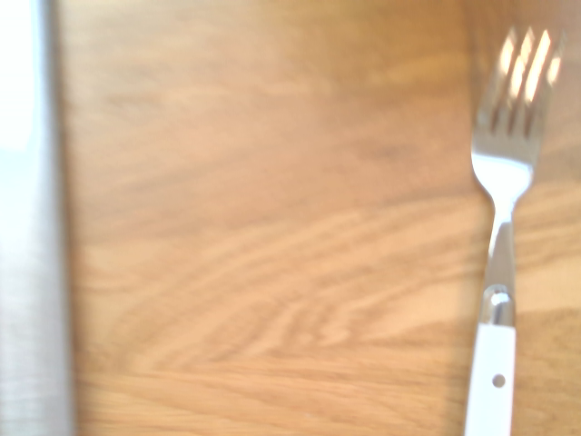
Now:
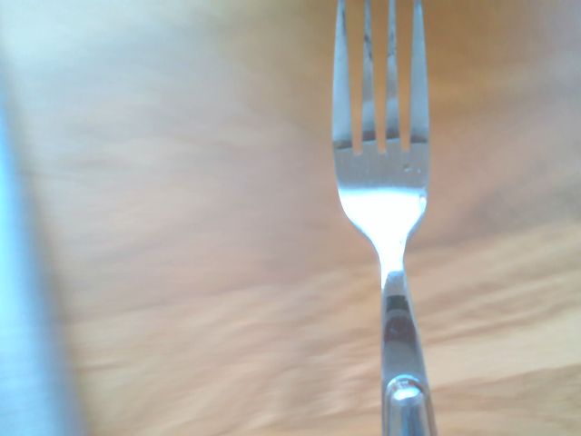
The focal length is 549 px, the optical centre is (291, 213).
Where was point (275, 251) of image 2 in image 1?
[288, 184]
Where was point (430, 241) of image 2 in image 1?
[439, 185]
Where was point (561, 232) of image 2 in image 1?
[563, 186]
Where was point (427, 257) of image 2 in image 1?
[434, 201]
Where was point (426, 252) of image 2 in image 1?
[434, 196]
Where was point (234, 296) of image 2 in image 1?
[245, 226]
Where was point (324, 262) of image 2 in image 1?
[335, 198]
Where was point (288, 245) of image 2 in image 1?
[301, 180]
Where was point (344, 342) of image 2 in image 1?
[349, 277]
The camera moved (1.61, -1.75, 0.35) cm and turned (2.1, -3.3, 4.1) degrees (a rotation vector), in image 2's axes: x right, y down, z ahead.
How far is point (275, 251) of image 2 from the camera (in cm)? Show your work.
Same point in image 1: (288, 184)
Lens distortion: small
Corrected for the turn = (288, 184) rotated by (-2.1, 3.3, -4.1) degrees = (318, 203)
Parallax in y = 203 - 251 = -48 px
Pixels from centre = 203 - 213 = -10 px
Depth = (focal length * move down - pixels from centre * move ahead) / parallax = (549 * (-1.75) - (-10) * 0.35) / (-48) = (-960.75 - (-3.5)) / (-48) = -957.25 / (-48) = 19.9 cm
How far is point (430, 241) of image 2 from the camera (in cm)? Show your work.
Same point in image 1: (439, 185)
Lens distortion: small
Corrected for the turn = (439, 185) rotated by (-2.1, 3.3, -4.1) degrees = (471, 193)
Parallax in y = 193 - 241 = -48 px
Pixels from centre = 193 - 213 = -20 px
Depth = (focal length * move down - pixels from centre * move ahead) / parallax = (549 * (-1.75) - (-20) * 0.35) / (-48) = (-960.75 - (-7)) / (-48) = -953.75 / (-48) = 19.9 cm
